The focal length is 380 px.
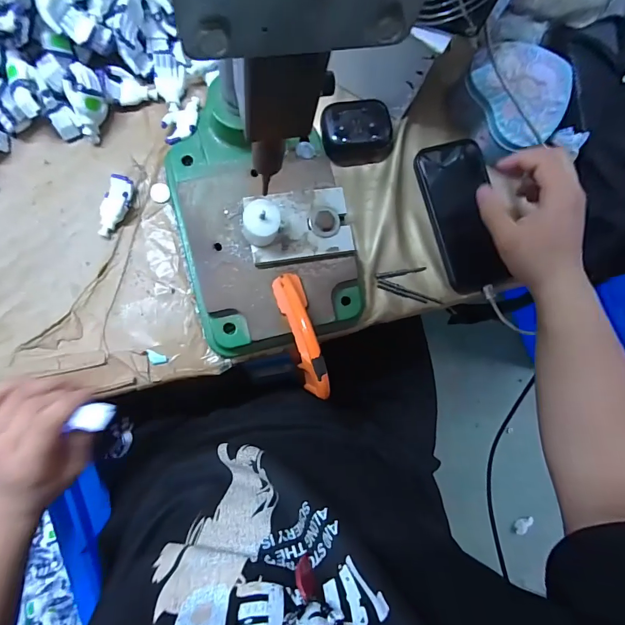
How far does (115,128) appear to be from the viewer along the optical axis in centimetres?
39.7

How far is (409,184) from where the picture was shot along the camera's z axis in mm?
433

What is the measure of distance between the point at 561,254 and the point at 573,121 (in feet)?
0.644

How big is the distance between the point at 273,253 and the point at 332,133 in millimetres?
154

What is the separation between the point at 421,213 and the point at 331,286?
148 mm

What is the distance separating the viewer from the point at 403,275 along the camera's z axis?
1.387 ft

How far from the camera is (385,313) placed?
410mm

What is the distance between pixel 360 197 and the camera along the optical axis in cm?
42.5

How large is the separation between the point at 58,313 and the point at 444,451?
113.8cm

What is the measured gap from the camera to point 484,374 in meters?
1.181

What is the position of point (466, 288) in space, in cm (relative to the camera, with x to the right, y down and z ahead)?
(20.4, -3.0, 51.6)

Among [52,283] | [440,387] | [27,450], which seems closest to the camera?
[27,450]

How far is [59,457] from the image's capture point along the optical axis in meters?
0.296

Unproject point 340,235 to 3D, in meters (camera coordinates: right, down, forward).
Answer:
(0.026, -0.071, 0.366)

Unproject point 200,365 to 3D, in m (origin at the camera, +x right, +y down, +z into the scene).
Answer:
(-0.111, 0.053, 0.372)

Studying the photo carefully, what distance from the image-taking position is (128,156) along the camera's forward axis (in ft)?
1.284

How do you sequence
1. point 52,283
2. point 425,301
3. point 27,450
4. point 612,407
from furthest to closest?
point 425,301
point 52,283
point 612,407
point 27,450

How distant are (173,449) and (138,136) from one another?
0.324 meters

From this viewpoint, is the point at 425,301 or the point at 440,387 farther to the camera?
the point at 440,387

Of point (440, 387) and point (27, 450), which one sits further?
point (440, 387)

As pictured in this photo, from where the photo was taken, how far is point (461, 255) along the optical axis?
1.682ft

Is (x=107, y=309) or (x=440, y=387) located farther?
(x=440, y=387)

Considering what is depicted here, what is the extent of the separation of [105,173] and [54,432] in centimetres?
25.0
